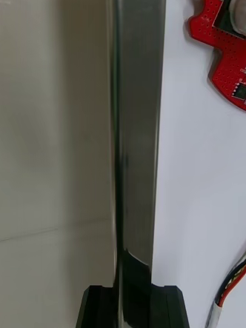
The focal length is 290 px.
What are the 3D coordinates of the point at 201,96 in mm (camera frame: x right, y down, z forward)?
(35, -30, 127)

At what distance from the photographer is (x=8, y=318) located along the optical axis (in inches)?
6.18

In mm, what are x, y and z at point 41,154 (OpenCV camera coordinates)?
(-33, -4, 120)

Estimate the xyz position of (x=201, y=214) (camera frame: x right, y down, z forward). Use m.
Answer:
(0.045, 0.029, 0.166)

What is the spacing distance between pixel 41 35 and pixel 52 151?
0.146 feet

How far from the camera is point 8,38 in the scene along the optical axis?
98mm

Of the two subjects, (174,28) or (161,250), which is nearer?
(174,28)

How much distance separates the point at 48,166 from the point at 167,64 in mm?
66

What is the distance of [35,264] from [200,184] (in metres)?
0.092

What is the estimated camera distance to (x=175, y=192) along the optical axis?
0.154 metres

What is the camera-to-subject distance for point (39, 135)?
0.381 ft

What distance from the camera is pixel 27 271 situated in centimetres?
14.6

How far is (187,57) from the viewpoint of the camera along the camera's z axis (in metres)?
0.120

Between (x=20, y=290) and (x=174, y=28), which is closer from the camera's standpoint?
(x=174, y=28)

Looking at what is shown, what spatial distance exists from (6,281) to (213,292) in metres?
0.138

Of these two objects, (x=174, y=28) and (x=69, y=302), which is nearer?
(x=174, y=28)

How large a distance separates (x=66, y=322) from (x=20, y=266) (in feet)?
0.172

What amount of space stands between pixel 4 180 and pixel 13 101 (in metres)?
0.033

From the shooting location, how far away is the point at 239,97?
13.0 cm

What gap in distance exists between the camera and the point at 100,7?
0.100 metres

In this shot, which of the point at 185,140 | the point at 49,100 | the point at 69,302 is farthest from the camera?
the point at 69,302

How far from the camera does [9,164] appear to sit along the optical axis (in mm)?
119

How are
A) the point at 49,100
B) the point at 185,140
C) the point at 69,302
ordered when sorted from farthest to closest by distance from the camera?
the point at 69,302 → the point at 185,140 → the point at 49,100
